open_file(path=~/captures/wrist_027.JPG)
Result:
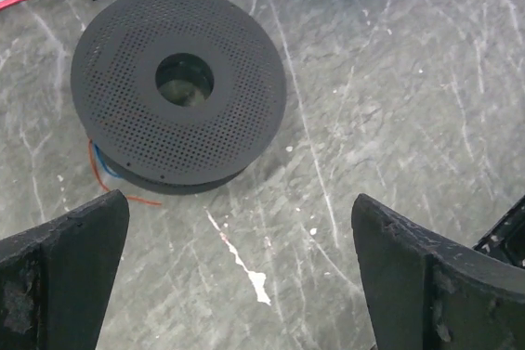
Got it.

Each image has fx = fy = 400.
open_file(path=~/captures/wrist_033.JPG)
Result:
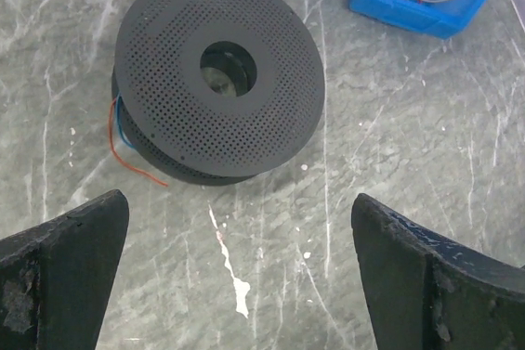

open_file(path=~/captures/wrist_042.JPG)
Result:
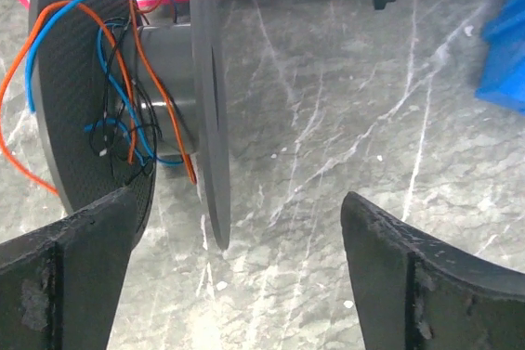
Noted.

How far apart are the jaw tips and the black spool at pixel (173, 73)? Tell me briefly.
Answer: About 10.0 centimeters.
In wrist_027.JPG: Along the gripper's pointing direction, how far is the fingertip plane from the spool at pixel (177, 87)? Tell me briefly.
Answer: Around 24.7 centimeters to go.
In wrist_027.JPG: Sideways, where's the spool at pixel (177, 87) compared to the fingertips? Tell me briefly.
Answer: For the spool at pixel (177, 87): 8.0 centimeters to the left.
